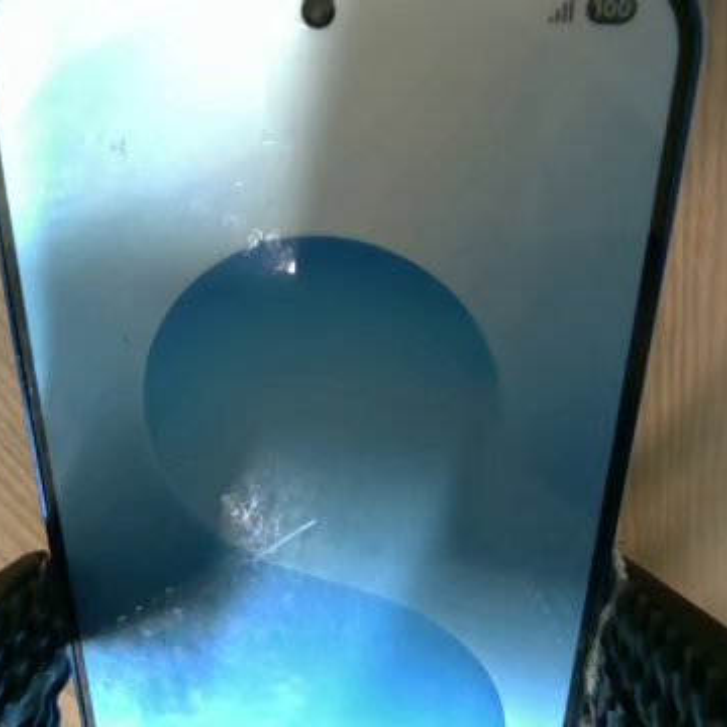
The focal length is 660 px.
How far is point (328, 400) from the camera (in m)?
0.080
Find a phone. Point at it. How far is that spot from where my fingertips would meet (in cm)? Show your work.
Where the fingertips would meet: pixel (326, 596), depth ≈ 9.5 cm
Phone: pixel (334, 192), depth ≈ 7.1 cm
Forward = object depth − fingertip depth = 7.1 − 9.5 = -2.4 cm
Right of the fingertips ≈ 0.1 cm
Down from the fingertips ≈ -5.2 cm
Total distance = √(forward² + right² + down²) = √((-2.4)² + 0.1² + (-5.2)²) = 5.7 cm
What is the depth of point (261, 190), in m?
0.072
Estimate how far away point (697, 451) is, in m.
0.317
